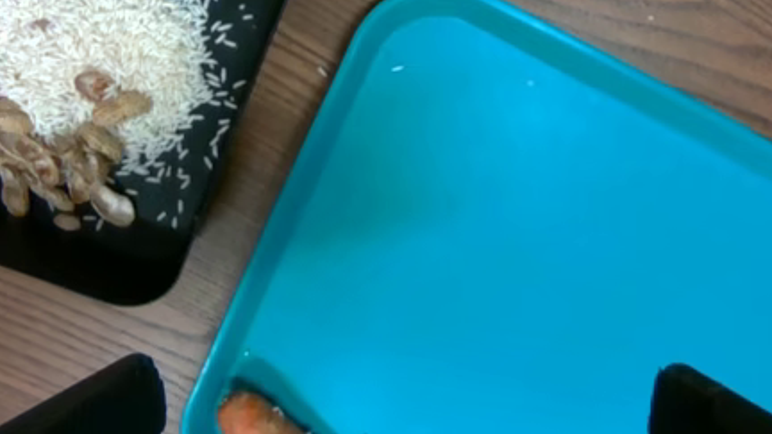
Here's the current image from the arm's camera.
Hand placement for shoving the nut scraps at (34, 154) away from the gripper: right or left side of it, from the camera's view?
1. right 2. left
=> 1
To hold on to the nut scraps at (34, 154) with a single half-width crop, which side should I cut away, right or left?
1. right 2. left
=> 1
